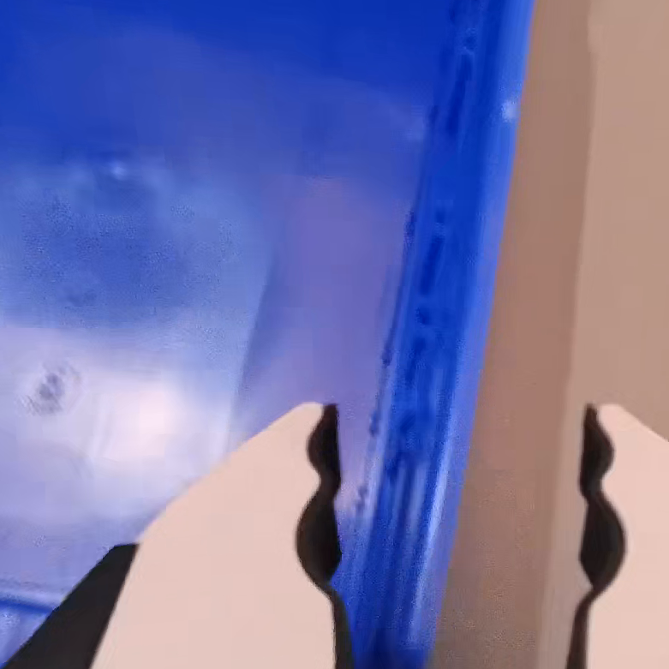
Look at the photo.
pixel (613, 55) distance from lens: 0.267 meters.
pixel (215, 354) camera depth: 0.217 meters.
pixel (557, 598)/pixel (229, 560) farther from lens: Pixel (557, 598).
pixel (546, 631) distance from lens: 0.180 meters.
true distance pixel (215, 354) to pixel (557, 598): 0.125 meters.
